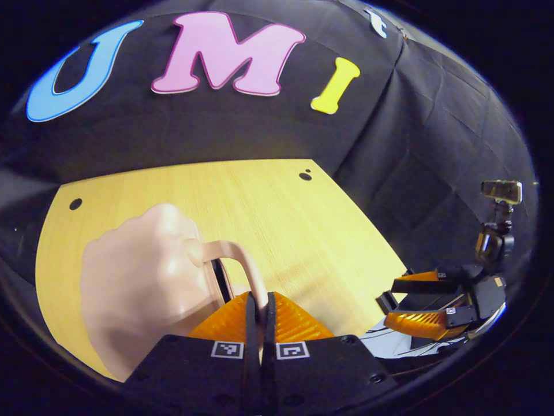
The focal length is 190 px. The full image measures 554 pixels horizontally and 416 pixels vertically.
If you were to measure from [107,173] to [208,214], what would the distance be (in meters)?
0.458

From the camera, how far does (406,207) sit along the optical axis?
2.937 feet

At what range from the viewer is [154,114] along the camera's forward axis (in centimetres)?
37.9

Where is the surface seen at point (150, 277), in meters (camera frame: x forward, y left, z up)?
(0.109, 0.097, -0.061)

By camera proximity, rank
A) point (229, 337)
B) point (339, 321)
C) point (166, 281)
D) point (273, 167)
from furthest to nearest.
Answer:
point (273, 167) → point (339, 321) → point (166, 281) → point (229, 337)

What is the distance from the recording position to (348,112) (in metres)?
0.682

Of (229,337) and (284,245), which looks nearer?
(229,337)

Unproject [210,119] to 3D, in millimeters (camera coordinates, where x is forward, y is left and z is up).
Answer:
(492, 203, 319)

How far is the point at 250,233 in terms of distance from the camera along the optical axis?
52.3 cm

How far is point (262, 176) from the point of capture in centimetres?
73.1

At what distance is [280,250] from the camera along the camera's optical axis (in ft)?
1.662

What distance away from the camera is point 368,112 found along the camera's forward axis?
2.335 feet

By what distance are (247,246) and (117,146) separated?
557 mm

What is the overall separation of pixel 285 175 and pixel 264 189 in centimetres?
15.9

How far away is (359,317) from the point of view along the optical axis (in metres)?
0.396

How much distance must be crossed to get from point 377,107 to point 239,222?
896 millimetres

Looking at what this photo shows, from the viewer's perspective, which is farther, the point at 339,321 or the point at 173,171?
the point at 173,171

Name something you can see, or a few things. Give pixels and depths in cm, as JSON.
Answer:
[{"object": "counter", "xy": [297, 231], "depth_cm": 57.5}, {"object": "suitcase", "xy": [147, 283], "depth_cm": 10.6}]
